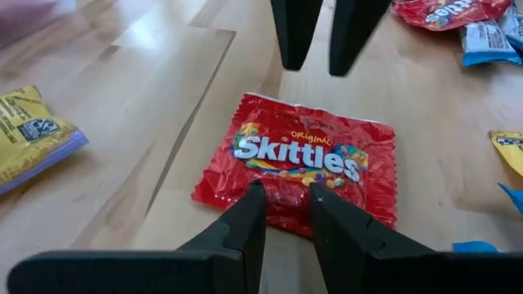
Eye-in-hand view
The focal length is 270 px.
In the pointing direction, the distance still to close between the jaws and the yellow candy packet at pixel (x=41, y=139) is 1.2 centimetres.
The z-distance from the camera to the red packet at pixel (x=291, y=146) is 12.5 centimetres.
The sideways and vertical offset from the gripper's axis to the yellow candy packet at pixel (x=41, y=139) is 10.7 centimetres left and 2.1 centimetres up.
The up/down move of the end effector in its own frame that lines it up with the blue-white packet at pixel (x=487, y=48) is 5.9 centimetres up.
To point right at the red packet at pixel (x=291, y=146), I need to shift 0.3 centimetres right and 1.4 centimetres up.
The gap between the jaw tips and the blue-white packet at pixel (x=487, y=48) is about 19.2 centimetres.
